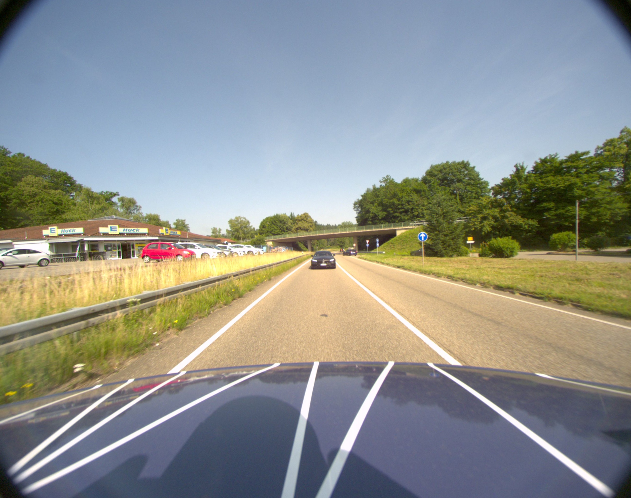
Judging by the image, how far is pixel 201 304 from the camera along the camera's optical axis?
18.2 feet

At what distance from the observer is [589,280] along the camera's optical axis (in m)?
8.14

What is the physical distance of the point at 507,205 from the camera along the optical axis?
35121 millimetres

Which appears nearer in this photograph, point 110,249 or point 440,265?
point 440,265

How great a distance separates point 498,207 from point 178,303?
46399 mm

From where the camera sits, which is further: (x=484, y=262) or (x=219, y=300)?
(x=484, y=262)

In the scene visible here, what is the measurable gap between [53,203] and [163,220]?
25522mm

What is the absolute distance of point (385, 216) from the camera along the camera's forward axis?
63030 millimetres

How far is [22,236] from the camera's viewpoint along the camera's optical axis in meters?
28.8

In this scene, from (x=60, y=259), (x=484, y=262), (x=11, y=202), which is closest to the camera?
(x=484, y=262)

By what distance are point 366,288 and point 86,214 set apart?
77869 millimetres

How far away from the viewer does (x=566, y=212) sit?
30347 mm

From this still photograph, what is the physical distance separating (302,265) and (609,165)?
4279 cm

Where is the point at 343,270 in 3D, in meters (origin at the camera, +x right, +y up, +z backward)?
(2.02, -1.40, -16.88)

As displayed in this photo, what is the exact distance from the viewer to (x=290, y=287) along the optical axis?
9790 millimetres

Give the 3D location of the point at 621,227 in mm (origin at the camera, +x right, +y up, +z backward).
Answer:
(43138, 3445, -31407)

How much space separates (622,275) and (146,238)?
1640 inches

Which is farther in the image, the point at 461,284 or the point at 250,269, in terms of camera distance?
the point at 250,269

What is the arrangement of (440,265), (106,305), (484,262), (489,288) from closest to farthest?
(106,305), (489,288), (440,265), (484,262)

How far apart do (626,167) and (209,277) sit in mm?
53177

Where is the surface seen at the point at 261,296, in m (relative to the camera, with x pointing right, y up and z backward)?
(-2.03, -1.64, -8.18)

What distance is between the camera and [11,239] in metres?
28.1

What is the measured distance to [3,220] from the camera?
5126cm
